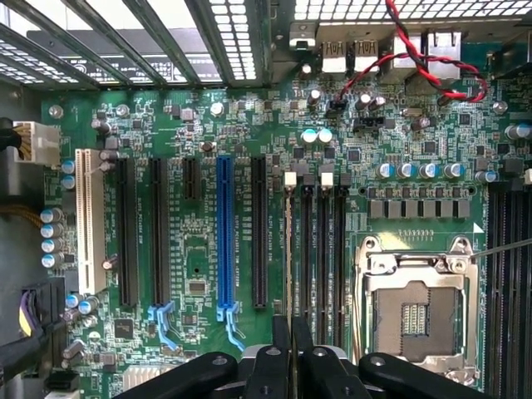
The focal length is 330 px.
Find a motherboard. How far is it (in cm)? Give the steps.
Position in the image: (214, 211)
Opposite edges: (47, 238), (487, 227)
Size in the image = √((487 − 47)² + (238 − 227)²) = 440 px
Actual size ≈ 27.2 cm
Distance = focal length × actual size / size in the image = 330 × 27.2 / 440 = 20.4 cm
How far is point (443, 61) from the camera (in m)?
0.13
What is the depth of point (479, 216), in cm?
20.0
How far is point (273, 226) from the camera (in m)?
0.20
